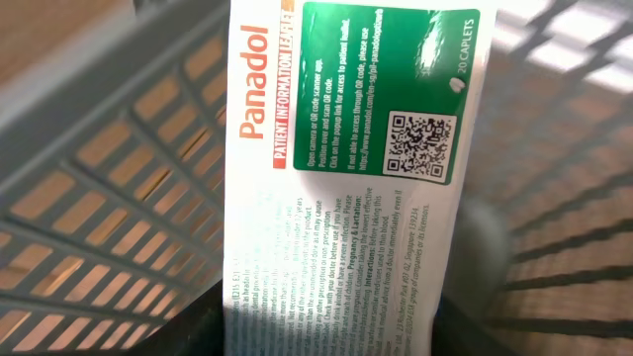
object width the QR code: 1.2cm
